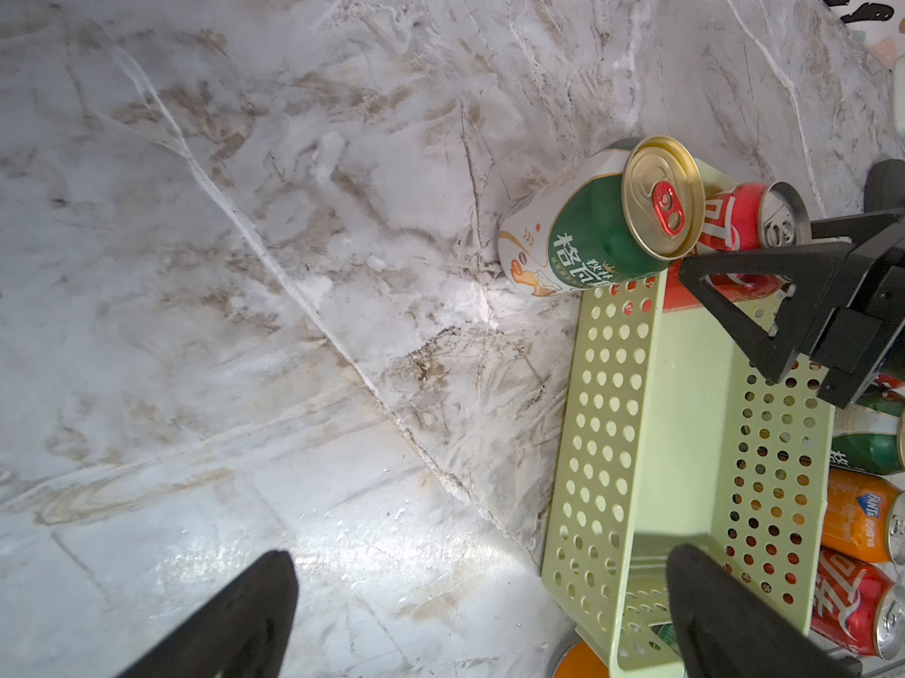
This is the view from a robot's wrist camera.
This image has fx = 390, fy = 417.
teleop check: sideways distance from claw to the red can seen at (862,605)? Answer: Right: 0.287 m
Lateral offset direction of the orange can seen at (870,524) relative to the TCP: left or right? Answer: Right
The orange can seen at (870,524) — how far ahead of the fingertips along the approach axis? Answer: About 0.141 m
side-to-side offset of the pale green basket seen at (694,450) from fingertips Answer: Right: 0.197 m
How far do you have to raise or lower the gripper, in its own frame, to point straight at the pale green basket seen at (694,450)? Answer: Down: 0.150 m
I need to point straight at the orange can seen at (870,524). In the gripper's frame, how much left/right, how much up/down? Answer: Right: 0.294 m, down: 0.152 m
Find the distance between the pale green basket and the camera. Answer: About 0.355 m
